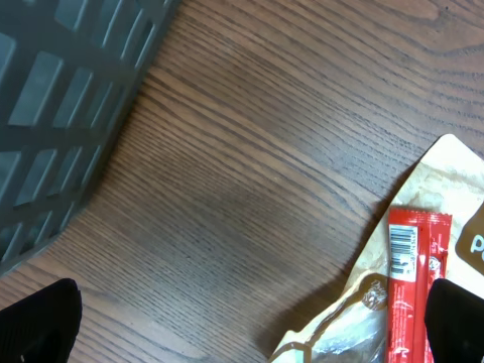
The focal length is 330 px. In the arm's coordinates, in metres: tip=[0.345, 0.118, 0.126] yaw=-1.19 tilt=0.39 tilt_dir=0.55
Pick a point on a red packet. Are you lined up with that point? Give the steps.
Red packet: pixel (418, 228)
Spot straight below the gripper: (260, 218)
Error right in the picture: about 0.095 m
Error up in the picture: about 0.001 m
Picture right, in the arm's axes = (cos(yaw), sin(yaw)) = (cos(-1.19), sin(-1.19)) = (0.372, -0.928)
Picture up, in the arm's axes = (-sin(yaw), cos(yaw)) = (0.928, 0.372)
Move = error right * picture right + error up * picture up = 0.095 * (0.372, -0.928) + 0.001 * (0.928, 0.372) = (0.036, -0.088) m
Target = tip + move = (0.345, 0.118) + (0.036, -0.088) = (0.381, 0.030) m
Distance to move = sqrt(0.036^2 + (-0.088)^2) = 0.095 m
Lined up (within 0.02 m)? 0.095 >= 0.02, so no
